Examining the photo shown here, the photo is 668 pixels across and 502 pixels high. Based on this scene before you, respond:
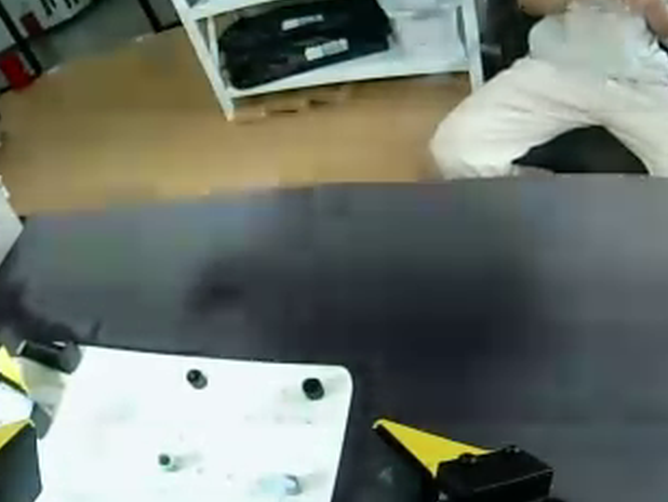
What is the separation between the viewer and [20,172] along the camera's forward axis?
2.275 m

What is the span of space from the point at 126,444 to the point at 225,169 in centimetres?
159.8

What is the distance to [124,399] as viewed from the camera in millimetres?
289

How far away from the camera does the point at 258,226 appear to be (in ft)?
1.297

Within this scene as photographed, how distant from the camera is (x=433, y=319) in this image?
0.300 m

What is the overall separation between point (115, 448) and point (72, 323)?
0.150m

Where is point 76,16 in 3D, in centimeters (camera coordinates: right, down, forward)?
(-214.9, -217.0, 323.2)

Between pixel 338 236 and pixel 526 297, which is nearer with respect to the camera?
pixel 526 297

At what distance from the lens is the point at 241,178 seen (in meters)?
1.712

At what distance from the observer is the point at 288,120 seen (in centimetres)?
192.0

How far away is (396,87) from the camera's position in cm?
194.0

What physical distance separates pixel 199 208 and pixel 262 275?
0.399 ft

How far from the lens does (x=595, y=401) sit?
0.776ft

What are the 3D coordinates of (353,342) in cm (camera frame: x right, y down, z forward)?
(1.4, 6.0, 29.9)

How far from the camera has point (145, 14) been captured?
3.259 metres

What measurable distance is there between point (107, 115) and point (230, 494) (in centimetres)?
274.1

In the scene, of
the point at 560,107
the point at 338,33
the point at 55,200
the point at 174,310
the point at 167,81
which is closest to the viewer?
the point at 174,310

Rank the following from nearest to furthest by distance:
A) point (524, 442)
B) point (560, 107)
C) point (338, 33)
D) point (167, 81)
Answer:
point (524, 442), point (560, 107), point (338, 33), point (167, 81)

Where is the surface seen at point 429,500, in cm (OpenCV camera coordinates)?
(2.0, 4.5, 7.5)

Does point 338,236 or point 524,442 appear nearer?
point 524,442

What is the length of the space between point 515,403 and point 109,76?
3.509m

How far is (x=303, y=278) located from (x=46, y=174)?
95.49 inches

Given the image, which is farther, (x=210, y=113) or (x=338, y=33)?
(x=210, y=113)
